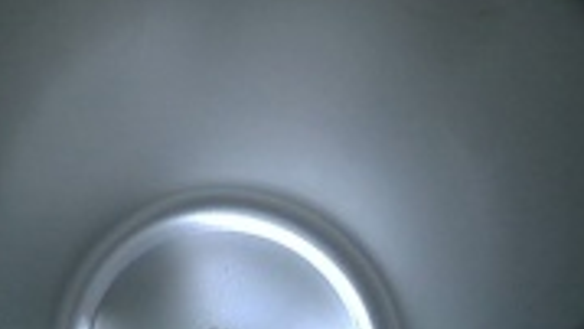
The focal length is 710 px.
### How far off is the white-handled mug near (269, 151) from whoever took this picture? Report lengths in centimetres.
12.3 cm

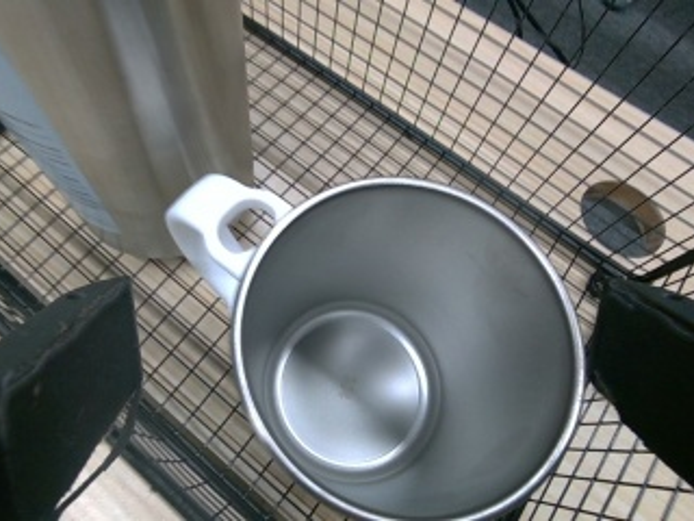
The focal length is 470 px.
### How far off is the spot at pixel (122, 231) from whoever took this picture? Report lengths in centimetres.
19.0 cm

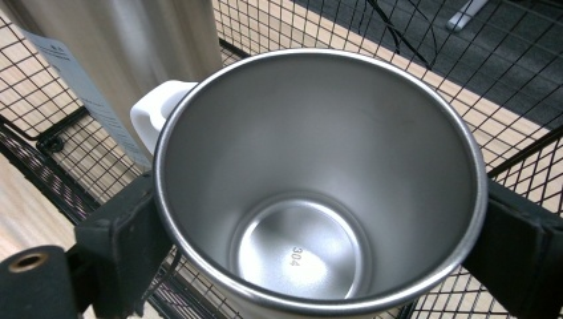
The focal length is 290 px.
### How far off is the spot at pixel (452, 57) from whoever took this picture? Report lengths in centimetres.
122.0 cm

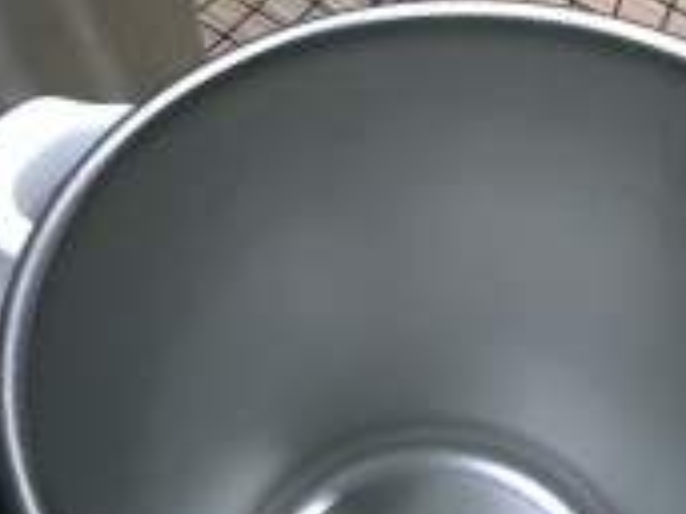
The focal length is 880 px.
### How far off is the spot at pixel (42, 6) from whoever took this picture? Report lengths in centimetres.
13.1 cm

